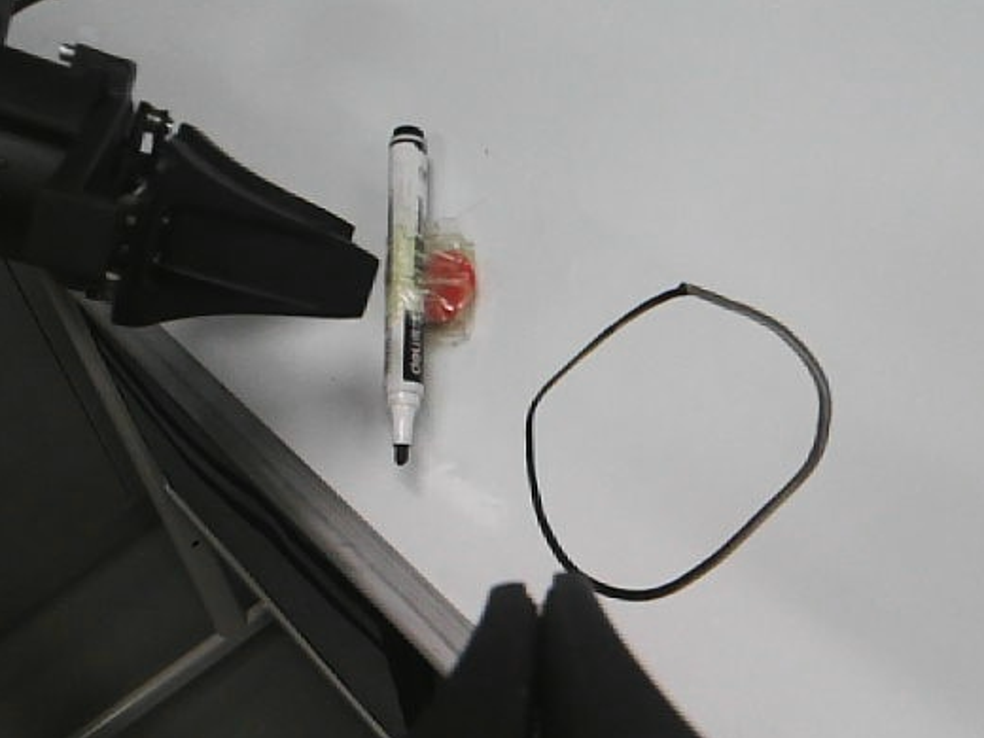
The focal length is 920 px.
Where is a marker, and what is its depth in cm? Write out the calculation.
Position in the image: (409, 152)
Edges: (402, 464), (408, 127)
Apparent span = √((408 − 402)² + (464 − 127)²) = 337 px
True span ≈ 13.6 cm
Distance = focal length × true span / apparent span = 920 × 13.6 / 337 = 37.1 cm
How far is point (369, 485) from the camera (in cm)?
36.8
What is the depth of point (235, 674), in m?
1.197
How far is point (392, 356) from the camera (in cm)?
34.4
